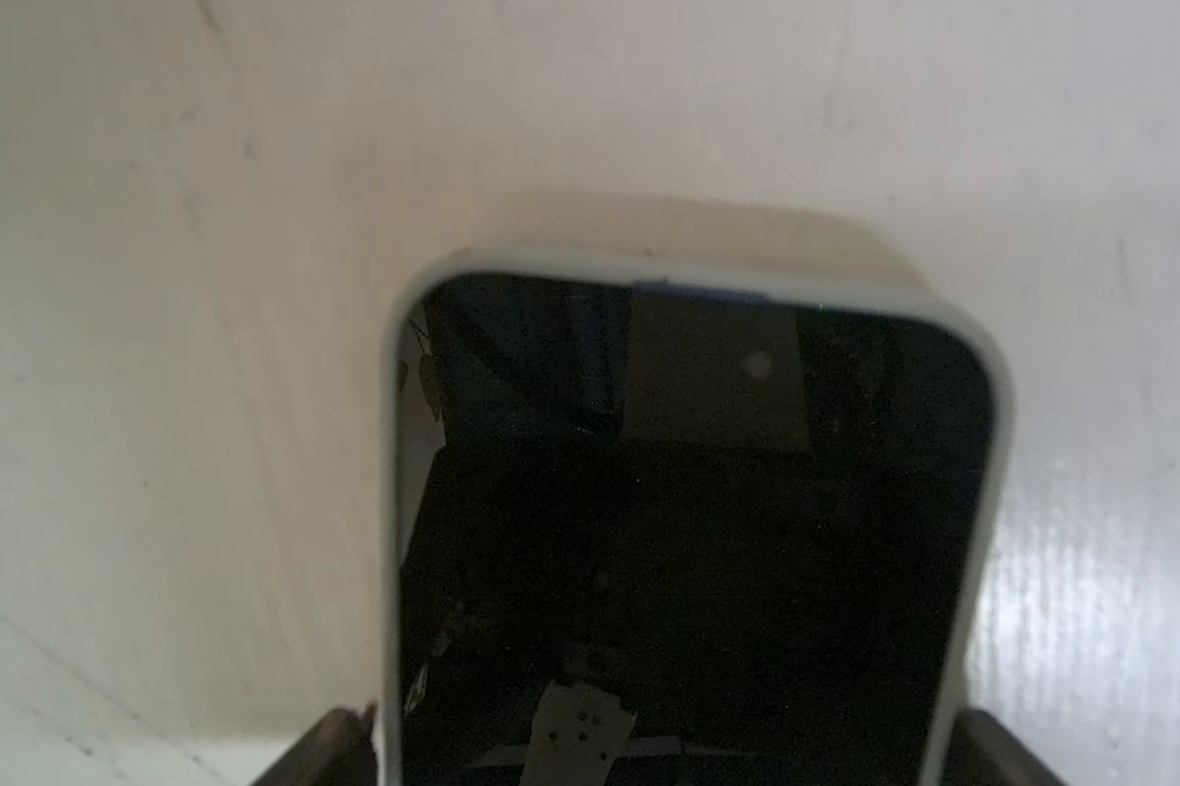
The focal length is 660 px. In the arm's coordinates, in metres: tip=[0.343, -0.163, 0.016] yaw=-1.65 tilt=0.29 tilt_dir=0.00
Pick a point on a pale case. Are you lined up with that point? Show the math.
Pale case: at (392, 500)
Spot straight below the gripper: (660, 746)
Error right in the picture ≈ -0.036 m
Error up in the picture ≈ 0.034 m
Picture right, in the arm's axes = (cos(yaw), sin(yaw)) = (cos(-1.65), sin(-1.65)) = (-0.079, -0.997)
Picture up, in the arm's axes = (-sin(yaw), cos(yaw)) = (0.997, -0.079)
Move = error right · picture right + error up · picture up = -0.036 · (-0.079, -0.997) + 0.034 · (0.997, -0.079) = (0.037, 0.033) m
New position = tip + move = (0.343, -0.163) + (0.037, 0.033) = (0.380, -0.130) m
Distance to move = √(0.037² + 0.033²) = 0.050 m
Lined up (within 0.02 m)? 0.050 ≥ 0.02, so no
